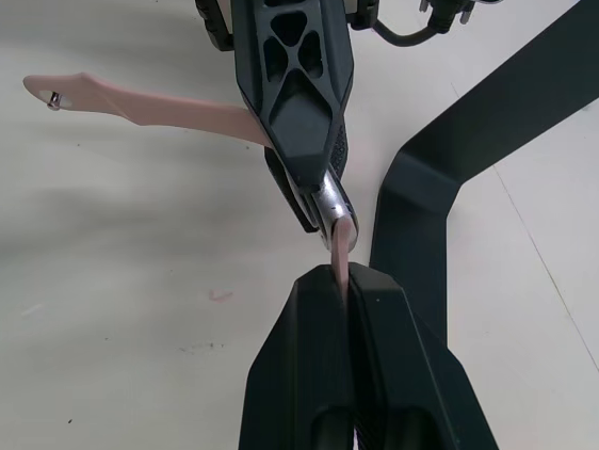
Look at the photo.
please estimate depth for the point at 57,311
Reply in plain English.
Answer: The distance between the camera and the point at 57,311 comes out to 150 mm.
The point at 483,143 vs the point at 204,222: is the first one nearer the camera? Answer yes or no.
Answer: No.
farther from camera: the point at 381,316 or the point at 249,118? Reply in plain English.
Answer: Between the point at 381,316 and the point at 249,118, the object deeper in the scene is the point at 249,118.
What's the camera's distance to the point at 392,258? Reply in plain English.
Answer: The point at 392,258 appears at a camera distance of 236 mm.
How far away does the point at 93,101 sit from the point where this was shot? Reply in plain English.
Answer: The point at 93,101 is at a depth of 126 mm.
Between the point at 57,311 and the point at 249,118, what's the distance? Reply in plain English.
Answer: The distance separating the point at 57,311 and the point at 249,118 is roughly 104 mm.
